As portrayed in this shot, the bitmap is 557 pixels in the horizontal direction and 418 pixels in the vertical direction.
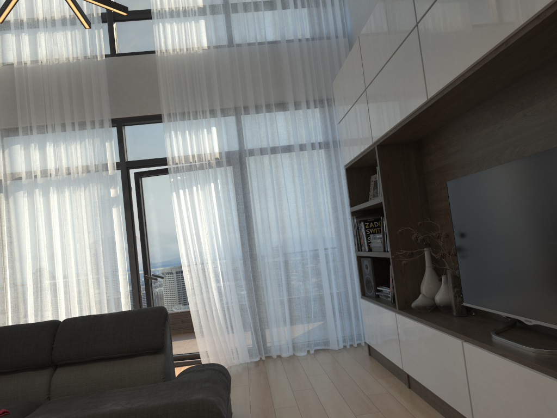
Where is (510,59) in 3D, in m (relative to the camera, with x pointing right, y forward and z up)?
(0.90, 1.86, 0.58)

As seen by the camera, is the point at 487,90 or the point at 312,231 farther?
the point at 312,231

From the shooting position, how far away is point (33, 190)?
4494 millimetres

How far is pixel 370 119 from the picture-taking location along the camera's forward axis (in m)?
3.39

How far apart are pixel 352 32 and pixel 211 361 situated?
3.40 meters

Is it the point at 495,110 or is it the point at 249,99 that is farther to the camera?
the point at 249,99

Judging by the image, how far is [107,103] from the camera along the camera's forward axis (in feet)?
15.1

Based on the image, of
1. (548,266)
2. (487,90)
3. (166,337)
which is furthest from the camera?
(166,337)

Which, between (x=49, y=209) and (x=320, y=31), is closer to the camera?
(x=49, y=209)

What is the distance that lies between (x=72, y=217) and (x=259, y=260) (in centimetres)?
182

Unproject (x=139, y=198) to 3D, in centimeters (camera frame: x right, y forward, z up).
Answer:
(-143, 497, 11)

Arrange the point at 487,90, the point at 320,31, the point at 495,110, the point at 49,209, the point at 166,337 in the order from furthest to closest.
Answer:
1. the point at 320,31
2. the point at 49,209
3. the point at 166,337
4. the point at 495,110
5. the point at 487,90

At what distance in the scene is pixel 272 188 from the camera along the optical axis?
465 cm

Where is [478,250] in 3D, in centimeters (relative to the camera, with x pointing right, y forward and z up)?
(102, 246, -21)

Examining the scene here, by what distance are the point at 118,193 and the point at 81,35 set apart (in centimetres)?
157

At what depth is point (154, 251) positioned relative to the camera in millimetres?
4971

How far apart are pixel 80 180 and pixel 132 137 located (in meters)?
0.70

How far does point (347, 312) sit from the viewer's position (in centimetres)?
473

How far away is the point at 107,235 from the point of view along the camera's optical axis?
4.47 meters

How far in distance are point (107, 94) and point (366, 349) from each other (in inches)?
136

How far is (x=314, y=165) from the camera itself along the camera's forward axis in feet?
15.8

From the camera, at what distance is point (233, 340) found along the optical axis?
14.2ft

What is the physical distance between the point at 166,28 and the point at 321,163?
2.04 m
